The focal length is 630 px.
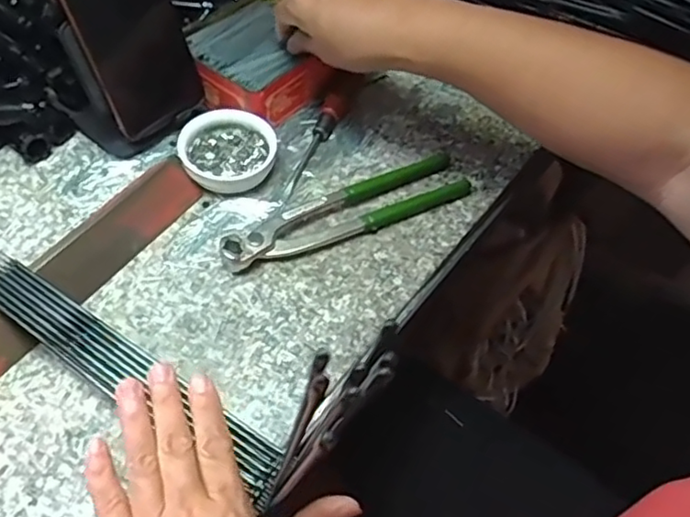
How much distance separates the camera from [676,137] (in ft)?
1.212

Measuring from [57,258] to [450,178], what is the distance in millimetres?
308

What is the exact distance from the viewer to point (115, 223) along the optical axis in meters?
0.462

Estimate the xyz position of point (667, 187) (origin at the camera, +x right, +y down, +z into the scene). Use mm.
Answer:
(200, -44, 390)

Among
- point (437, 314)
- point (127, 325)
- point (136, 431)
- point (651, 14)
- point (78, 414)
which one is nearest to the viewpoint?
point (136, 431)

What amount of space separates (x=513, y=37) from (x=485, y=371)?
71.5 cm

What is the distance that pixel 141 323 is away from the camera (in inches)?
16.31

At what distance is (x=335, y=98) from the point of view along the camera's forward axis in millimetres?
531

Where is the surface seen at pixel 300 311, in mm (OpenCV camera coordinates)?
(-31, 36, 430)

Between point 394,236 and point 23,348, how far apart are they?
0.860 ft

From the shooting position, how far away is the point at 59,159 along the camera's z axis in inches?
19.47

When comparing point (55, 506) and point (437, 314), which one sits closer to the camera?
point (55, 506)

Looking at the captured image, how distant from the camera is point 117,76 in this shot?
0.772 meters

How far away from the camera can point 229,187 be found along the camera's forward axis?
47.7 centimetres

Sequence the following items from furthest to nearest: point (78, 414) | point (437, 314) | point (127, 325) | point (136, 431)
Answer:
point (437, 314)
point (127, 325)
point (78, 414)
point (136, 431)

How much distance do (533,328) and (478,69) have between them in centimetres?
69.1

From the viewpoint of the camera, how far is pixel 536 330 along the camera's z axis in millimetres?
1033

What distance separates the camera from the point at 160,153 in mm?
507

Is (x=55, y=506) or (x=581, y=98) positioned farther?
(x=581, y=98)

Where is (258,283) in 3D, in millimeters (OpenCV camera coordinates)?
(-61, 18, 439)

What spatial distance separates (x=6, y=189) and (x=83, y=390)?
0.185m

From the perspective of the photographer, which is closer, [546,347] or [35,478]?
[35,478]
